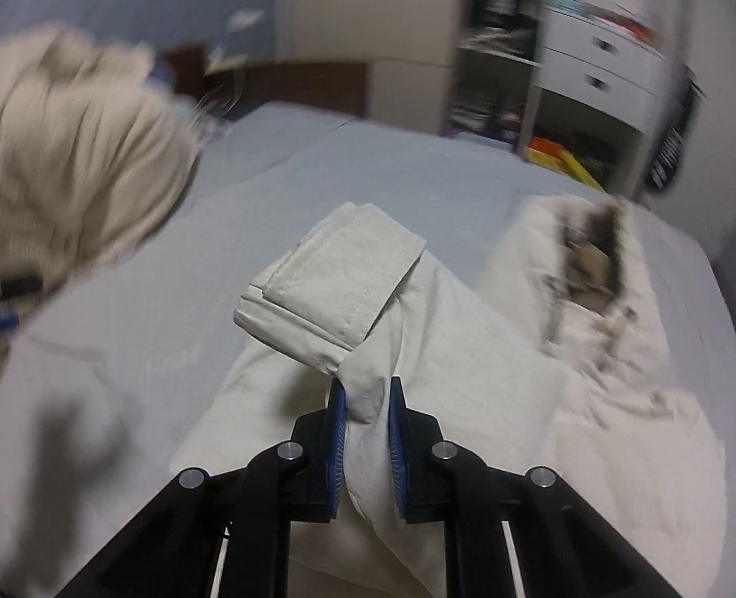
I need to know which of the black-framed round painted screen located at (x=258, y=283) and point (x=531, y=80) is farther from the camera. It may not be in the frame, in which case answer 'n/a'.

n/a

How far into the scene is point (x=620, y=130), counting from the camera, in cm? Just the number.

116.8

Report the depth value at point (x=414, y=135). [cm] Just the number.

83.7

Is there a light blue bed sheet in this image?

yes

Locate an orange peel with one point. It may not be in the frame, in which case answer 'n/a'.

n/a

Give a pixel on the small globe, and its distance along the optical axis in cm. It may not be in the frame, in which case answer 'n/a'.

n/a

